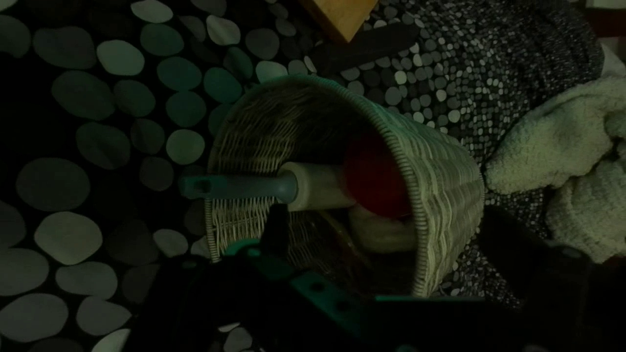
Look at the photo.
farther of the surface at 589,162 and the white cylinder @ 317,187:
surface at 589,162
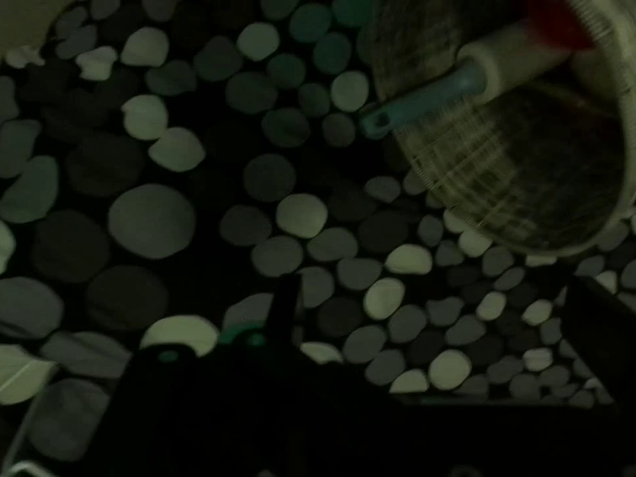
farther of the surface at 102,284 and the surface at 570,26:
surface at 102,284
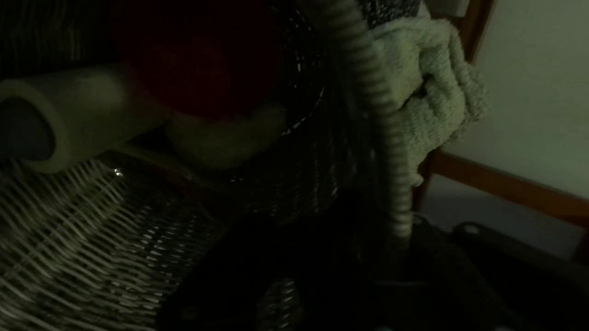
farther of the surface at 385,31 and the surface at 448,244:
surface at 385,31
